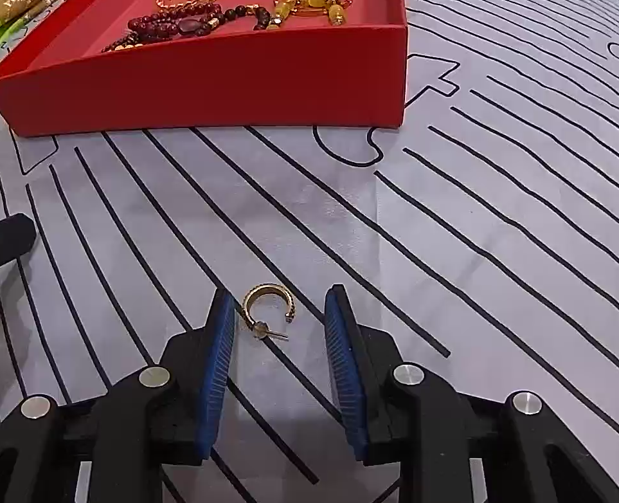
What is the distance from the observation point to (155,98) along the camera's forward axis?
0.165 meters

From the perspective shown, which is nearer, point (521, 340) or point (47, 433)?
point (47, 433)

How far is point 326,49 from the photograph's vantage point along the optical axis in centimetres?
13.3

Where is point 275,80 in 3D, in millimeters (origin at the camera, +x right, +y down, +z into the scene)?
(-13, -68, 149)

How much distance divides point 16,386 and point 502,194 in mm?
208

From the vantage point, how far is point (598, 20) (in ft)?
0.682

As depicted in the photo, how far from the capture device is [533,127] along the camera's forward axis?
0.520 ft

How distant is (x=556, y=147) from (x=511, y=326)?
0.090 metres

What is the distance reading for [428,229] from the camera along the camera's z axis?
0.140m

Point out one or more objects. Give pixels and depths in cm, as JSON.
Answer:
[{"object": "red tray", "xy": [212, 92], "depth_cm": 15.9}]

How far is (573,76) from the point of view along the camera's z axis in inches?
6.86

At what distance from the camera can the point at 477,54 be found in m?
0.191

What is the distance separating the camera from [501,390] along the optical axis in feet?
0.356

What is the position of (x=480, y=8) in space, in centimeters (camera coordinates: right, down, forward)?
(12.2, -16.1, 21.9)

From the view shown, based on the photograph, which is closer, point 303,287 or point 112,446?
point 112,446

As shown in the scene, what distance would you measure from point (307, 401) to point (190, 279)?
0.061 m

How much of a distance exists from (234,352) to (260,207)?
0.190ft

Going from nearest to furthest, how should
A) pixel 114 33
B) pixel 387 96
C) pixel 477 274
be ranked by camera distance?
pixel 477 274, pixel 387 96, pixel 114 33
